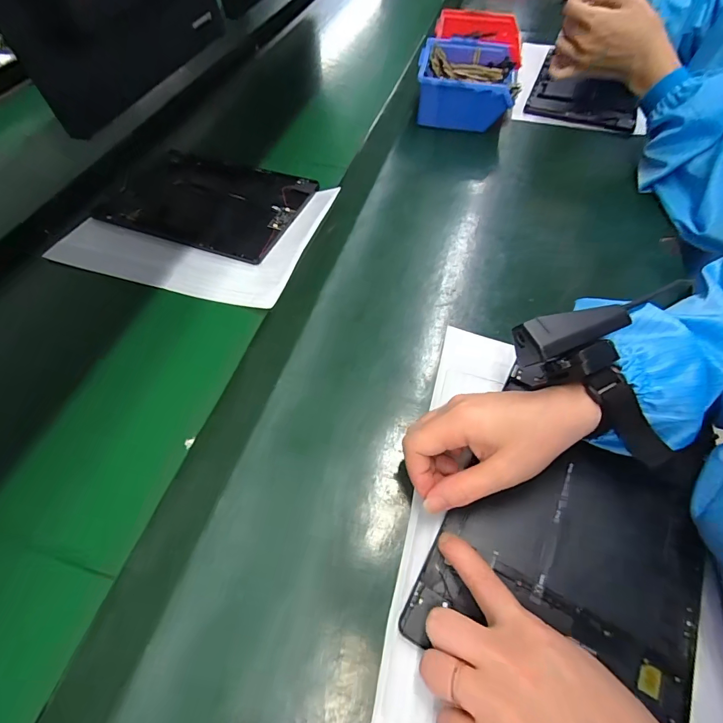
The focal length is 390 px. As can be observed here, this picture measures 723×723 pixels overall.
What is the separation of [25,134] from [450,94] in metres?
0.66

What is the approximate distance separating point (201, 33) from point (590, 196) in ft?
2.09

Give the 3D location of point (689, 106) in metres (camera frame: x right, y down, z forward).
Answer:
(0.327, -0.254, 0.393)

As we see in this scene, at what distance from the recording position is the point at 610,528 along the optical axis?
0.27 metres

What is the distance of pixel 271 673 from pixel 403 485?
13.7cm

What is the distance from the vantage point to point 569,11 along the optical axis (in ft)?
1.44

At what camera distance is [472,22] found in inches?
22.64

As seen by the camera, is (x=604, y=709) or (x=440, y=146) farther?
(x=440, y=146)

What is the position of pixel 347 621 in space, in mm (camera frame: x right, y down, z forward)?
(-8, 161, 244)

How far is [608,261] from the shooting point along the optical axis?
1.396ft

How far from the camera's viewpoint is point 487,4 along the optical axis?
0.73 m

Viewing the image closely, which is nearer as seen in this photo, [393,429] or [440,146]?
[393,429]

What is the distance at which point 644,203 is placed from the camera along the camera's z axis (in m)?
0.46

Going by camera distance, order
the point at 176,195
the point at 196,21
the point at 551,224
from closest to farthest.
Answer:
the point at 551,224, the point at 176,195, the point at 196,21

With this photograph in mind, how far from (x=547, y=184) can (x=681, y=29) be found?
282 millimetres

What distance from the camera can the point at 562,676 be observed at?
0.18 meters

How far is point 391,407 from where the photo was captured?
32.9 centimetres

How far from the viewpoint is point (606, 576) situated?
0.839 ft

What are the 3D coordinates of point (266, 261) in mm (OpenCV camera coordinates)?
(-104, -109, 428)

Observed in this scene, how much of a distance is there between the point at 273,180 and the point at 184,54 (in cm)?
28.2

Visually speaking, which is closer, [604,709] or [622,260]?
[604,709]

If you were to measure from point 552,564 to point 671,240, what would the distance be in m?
0.38

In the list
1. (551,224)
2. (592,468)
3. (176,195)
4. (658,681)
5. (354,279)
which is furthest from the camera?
(176,195)
